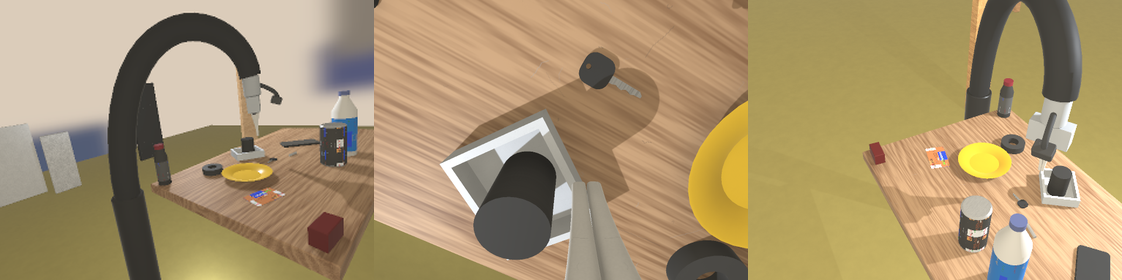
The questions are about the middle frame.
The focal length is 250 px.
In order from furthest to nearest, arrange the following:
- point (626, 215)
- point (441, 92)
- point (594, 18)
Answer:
point (626, 215) → point (441, 92) → point (594, 18)

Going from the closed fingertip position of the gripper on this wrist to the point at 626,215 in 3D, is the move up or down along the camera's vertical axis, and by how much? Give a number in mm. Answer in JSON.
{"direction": "down", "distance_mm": 49}

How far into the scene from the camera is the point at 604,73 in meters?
0.183

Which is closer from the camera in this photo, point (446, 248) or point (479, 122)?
point (479, 122)

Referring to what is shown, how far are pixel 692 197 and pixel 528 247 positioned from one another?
0.139m

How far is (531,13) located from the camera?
6.83 inches

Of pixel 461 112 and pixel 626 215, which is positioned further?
pixel 626 215

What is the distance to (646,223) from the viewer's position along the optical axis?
233mm

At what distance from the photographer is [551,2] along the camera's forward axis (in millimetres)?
171

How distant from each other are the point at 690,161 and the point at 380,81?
0.262 m

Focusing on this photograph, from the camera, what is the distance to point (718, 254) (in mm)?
222

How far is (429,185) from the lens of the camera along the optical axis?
0.742 feet

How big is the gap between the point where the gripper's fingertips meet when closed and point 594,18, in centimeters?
12.2

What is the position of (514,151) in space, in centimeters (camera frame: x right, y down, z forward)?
(-3.9, 1.0, 20.8)

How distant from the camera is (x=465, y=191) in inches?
7.73

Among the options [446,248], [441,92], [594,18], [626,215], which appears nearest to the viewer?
[594,18]

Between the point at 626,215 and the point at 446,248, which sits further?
the point at 446,248

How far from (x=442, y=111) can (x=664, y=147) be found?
0.610 ft

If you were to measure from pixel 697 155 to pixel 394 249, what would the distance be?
4.819ft

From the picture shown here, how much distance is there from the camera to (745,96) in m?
0.189

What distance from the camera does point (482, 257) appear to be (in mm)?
255

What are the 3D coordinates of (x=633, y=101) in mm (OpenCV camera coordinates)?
(57, -31, 193)

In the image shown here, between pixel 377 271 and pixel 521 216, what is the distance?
5.158 feet

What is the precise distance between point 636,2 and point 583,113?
86 mm

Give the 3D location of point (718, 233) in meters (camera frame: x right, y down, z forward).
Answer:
(0.138, 0.082, 0.216)

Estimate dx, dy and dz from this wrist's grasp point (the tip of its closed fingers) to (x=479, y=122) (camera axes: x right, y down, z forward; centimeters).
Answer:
(-8.0, -3.7, 8.5)
